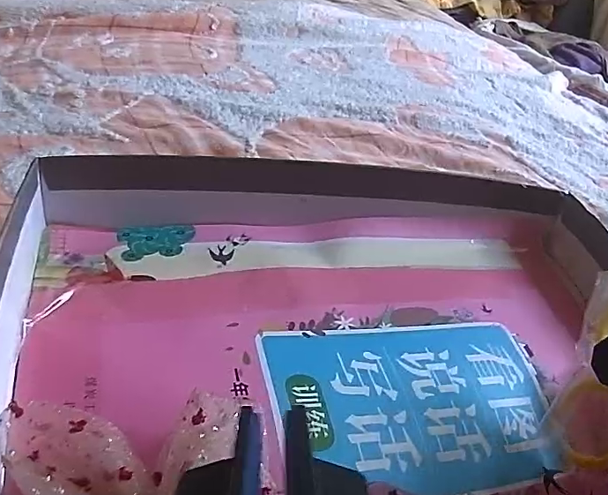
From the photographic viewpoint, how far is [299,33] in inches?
22.08

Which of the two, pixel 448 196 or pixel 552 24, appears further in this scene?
pixel 552 24

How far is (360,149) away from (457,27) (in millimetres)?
567

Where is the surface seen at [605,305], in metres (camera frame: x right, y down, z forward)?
(0.120, 0.020, 0.191)

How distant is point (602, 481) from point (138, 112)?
34.2 cm

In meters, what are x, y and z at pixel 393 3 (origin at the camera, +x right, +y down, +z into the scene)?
(0.154, -0.411, 0.842)

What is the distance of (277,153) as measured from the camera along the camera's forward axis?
0.33m

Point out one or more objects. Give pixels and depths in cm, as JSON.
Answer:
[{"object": "glossy pink paper book cover", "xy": [130, 351], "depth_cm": 19.3}]

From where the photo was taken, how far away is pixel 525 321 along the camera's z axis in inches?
10.04

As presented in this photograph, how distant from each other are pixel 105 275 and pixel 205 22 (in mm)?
388

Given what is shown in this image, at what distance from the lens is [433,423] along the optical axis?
191 mm

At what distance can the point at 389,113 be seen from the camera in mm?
429

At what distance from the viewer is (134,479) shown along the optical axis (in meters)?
0.13

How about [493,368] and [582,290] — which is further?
[582,290]

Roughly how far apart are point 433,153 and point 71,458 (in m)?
0.32

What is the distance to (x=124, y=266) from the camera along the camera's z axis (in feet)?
0.75

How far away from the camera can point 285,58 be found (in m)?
0.49

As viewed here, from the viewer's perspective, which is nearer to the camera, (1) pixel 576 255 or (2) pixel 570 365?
(2) pixel 570 365
